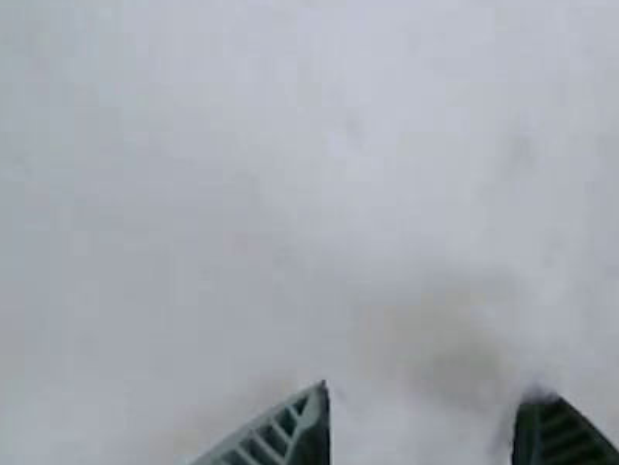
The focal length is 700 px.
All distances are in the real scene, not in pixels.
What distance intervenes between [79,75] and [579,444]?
10.4 centimetres

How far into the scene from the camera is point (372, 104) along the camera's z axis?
0.402ft

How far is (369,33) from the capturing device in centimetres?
12.0

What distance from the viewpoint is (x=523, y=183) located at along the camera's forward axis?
12.2cm

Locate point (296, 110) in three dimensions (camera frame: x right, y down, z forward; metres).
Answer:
(-0.002, -0.021, 0.124)

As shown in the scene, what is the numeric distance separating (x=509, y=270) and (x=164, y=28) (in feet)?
0.24

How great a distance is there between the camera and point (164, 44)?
0.12 metres

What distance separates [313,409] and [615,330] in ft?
0.19

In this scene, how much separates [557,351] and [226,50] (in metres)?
0.08

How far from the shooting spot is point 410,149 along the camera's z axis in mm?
124

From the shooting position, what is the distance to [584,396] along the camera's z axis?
13.0cm

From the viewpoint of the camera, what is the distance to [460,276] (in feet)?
0.42

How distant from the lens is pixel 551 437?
4.36 inches

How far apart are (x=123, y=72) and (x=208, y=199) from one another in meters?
0.03

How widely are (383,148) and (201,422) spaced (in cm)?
6.5

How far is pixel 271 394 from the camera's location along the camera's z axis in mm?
137

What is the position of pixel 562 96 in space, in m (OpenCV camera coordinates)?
(0.043, -0.023, 0.118)

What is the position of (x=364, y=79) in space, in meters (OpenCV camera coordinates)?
(0.009, -0.026, 0.122)
